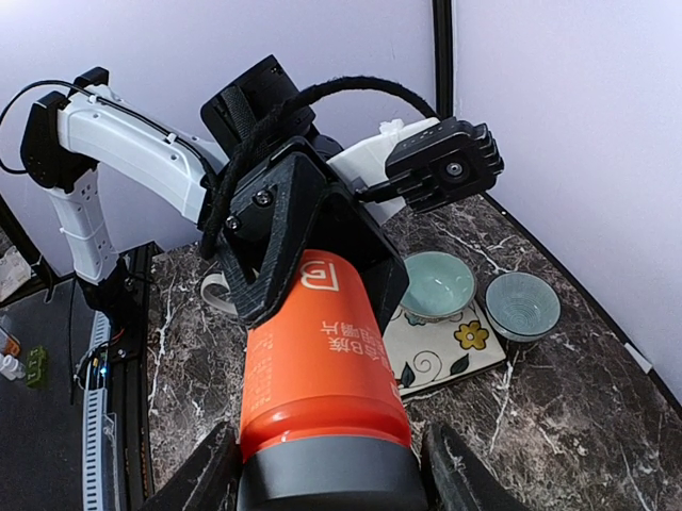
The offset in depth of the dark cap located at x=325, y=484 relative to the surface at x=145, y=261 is -650 millimetres.
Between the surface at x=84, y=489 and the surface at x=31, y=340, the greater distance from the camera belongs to the surface at x=31, y=340.
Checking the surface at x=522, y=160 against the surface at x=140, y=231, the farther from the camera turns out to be the surface at x=140, y=231.
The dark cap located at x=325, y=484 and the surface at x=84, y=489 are 546 millimetres apart.
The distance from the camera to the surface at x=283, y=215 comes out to 148 millimetres.
